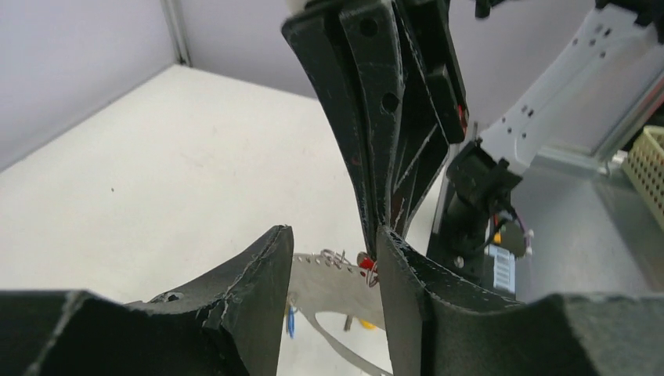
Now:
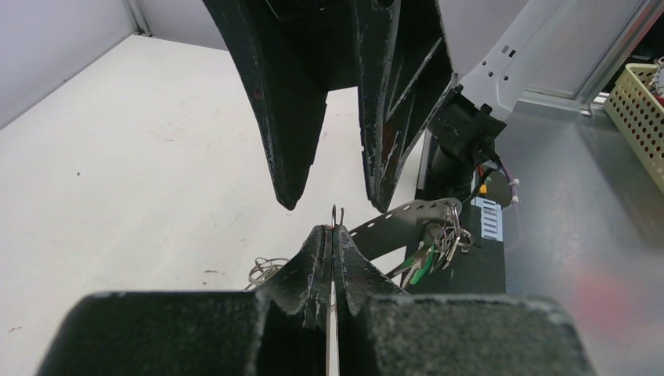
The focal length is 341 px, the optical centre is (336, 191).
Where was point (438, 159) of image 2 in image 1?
[454, 205]
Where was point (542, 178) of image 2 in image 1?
[557, 233]
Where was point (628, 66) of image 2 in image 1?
[646, 129]
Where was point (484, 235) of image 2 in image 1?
[496, 284]
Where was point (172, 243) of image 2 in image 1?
[193, 264]
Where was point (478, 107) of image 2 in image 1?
[496, 161]
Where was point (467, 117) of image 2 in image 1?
[484, 168]
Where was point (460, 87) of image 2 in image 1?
[479, 140]
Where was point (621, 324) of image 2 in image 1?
out of view
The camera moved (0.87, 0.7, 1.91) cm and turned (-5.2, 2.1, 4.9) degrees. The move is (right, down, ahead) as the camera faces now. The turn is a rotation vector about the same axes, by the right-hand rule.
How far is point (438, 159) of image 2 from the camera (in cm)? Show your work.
Match in image 1: (454, 205)
Lens distortion: small
Without the rotation = (454, 205) rotated by (5.2, -2.1, -4.9) degrees = (440, 165)
Parallax in y = 165 - 159 = 6 px, too small to triangulate
Depth by eye ~ 48.2 cm
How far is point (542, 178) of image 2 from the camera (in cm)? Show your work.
Match in image 1: (557, 233)
Lens distortion: small
Without the rotation = (557, 233) rotated by (5.2, -2.1, -4.9) degrees = (540, 183)
Parallax in y = 183 - 178 = 5 px, too small to triangulate
Depth by eye ~ 52.7 cm
